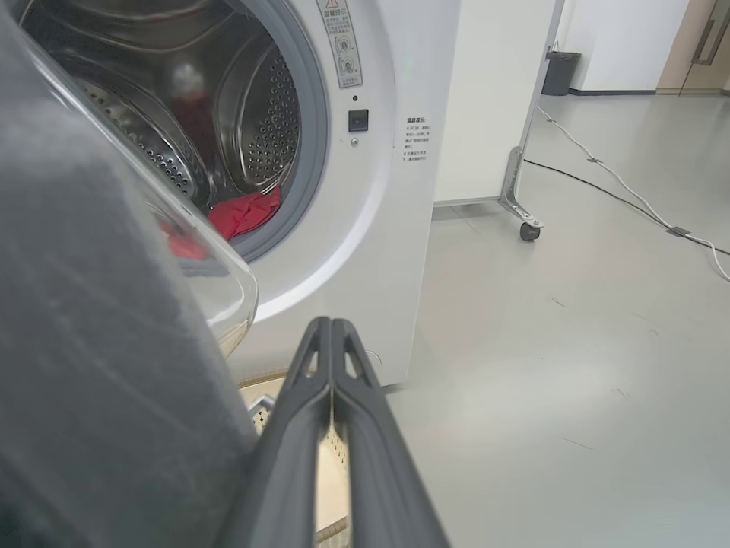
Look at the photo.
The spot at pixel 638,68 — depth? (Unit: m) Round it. 3.0
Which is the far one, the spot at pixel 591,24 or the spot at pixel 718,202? spot at pixel 591,24
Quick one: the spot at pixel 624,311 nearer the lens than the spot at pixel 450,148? Yes.
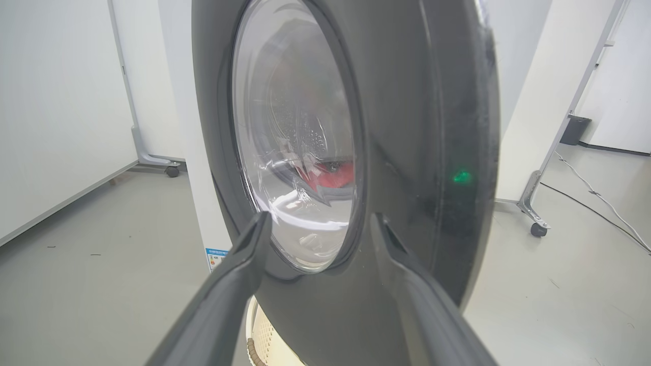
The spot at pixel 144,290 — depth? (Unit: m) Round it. 0.6
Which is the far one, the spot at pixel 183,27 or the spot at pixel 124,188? spot at pixel 124,188
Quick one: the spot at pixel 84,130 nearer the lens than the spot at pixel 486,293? No.
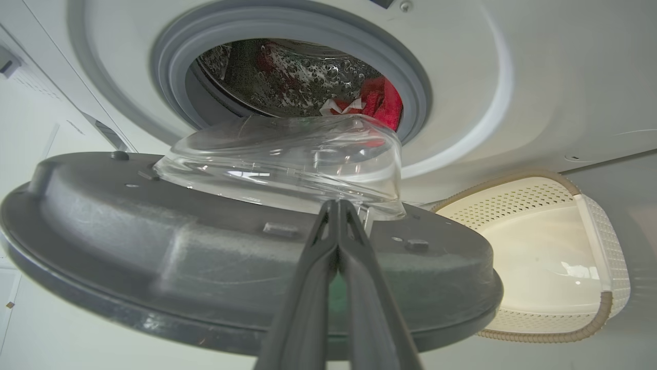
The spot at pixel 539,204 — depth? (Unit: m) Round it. 0.4
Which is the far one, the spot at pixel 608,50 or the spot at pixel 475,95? spot at pixel 475,95
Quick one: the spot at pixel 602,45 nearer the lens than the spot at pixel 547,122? Yes.
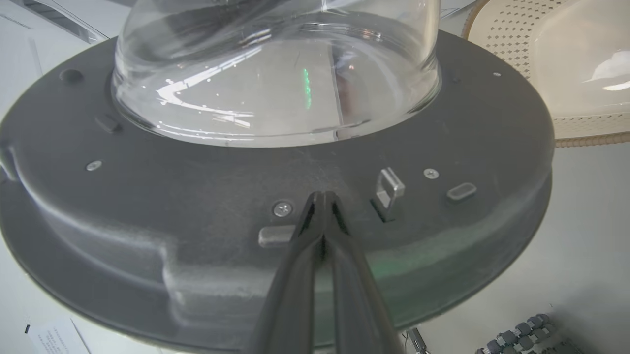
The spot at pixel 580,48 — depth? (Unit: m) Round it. 0.3
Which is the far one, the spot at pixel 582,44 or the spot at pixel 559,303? spot at pixel 559,303
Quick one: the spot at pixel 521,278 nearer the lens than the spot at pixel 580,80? No.
